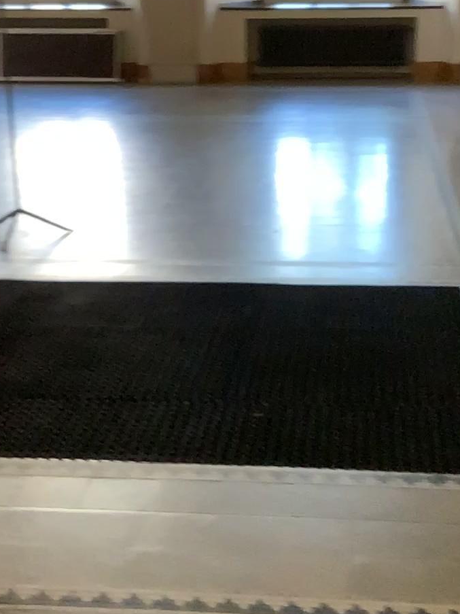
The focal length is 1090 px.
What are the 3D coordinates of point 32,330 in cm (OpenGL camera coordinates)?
(-82, -10, -458)

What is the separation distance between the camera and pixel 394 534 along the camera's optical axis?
9.83 ft

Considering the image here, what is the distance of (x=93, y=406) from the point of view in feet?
12.6

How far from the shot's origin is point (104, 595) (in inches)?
108

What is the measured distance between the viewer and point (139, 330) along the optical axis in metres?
4.56

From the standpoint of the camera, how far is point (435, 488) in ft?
10.6

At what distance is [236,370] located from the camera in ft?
13.6

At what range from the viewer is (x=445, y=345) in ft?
14.3

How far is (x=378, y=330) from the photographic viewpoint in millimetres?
4535

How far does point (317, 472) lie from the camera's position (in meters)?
3.35
